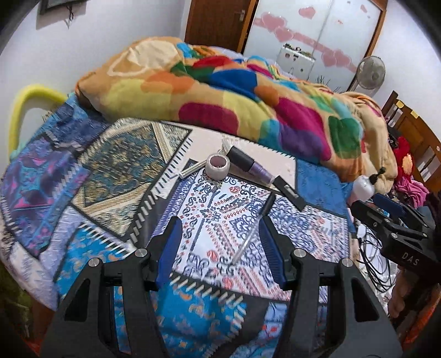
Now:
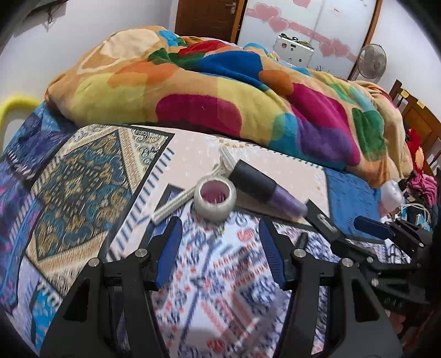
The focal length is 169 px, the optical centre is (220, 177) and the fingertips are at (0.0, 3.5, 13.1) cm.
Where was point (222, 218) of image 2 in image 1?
[221, 178]
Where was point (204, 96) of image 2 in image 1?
[213, 105]
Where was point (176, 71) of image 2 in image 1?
[194, 84]
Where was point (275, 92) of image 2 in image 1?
[265, 103]
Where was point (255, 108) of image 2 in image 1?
[248, 115]
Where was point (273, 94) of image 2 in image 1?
[262, 105]
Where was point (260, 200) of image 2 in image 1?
[244, 170]
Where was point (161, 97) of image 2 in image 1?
[183, 103]
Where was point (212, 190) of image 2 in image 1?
[216, 161]
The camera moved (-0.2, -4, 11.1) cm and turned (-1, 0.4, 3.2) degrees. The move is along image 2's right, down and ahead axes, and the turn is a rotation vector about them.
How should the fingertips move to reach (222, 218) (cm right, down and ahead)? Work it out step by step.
Match in image 1: (221, 178)
Lens distortion: small
With the camera's turn undone = (221, 178) rotated by (1, -0.4, -3.2) degrees = (220, 175)
Parallax in y = 175 - 218 = -43 px
Pixels from centre = 175 - 177 = -2 px
Depth = (focal length · move down - pixels from centre · move ahead) / parallax = (169 · (-4) - (-2) · 11.1) / (-43) = (-676 - (-22.2)) / (-43) = -653.8 / (-43) = 15.2 cm
Right of the camera = (x - centre x) · depth / focal length = (222 - 220) · 15.2 / 169 = 0.2 cm
Down from the camera = (y - centre y) · depth / focal length = (218 - 177) · 15.2 / 169 = 3.7 cm
From the fingertips = (right, down, depth) - fingertips = (0.2, 3.7, 15.2) - (0.0, 3.5, 13.1) = (0.2, 0.2, 2.1) cm
Between the fingers? no
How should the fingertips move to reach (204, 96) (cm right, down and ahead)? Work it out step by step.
Match in image 1: (213, 105)
Lens distortion: small
With the camera's turn undone = (213, 105) rotated by (1, -0.4, -3.2) degrees = (208, 102)
Parallax in y = 102 - 96 = 6 px, too small to triangulate
Depth ≈ 23.9 cm
Right of the camera ≈ -2.5 cm
Down from the camera ≈ -12.5 cm
From the fingertips = (right, down, depth) - fingertips = (-2.5, -12.5, 23.9) - (0.0, 3.5, 13.1) = (-2.5, -16.0, 10.8) cm
Between the fingers? no
